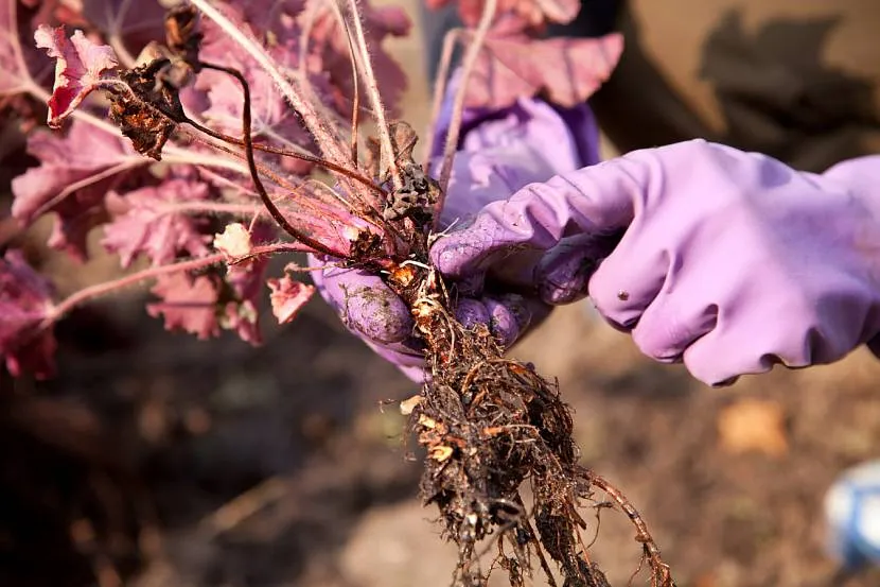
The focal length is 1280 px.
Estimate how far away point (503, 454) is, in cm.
42.3
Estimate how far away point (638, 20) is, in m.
0.657
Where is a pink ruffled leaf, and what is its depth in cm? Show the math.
Location: (542, 69)
Endpoints: (468, 81), (619, 57)
Apparent span = √((619 − 468)² + (81 − 57)²) = 153 px
Physical span ≈ 6.3 cm
Depth = focal length × physical span ÷ apparent span = 1280 × 6.3 ÷ 153 = 52.7 cm
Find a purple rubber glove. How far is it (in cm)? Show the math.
Location: (470, 190)
Endpoints: (374, 349), (584, 105)
Apparent span = √((584 − 374)² + (349 − 105)²) = 322 px
Physical span ≈ 12.2 cm
Depth = focal length × physical span ÷ apparent span = 1280 × 12.2 ÷ 322 = 48.5 cm
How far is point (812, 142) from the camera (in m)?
0.665
